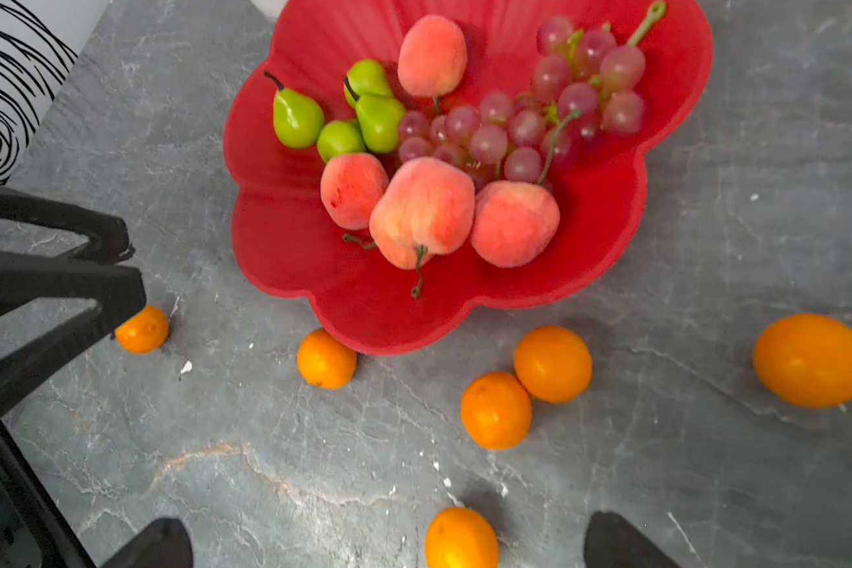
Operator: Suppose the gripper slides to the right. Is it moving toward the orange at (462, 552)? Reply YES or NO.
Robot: YES
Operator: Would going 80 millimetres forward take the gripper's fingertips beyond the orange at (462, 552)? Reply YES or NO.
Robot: YES
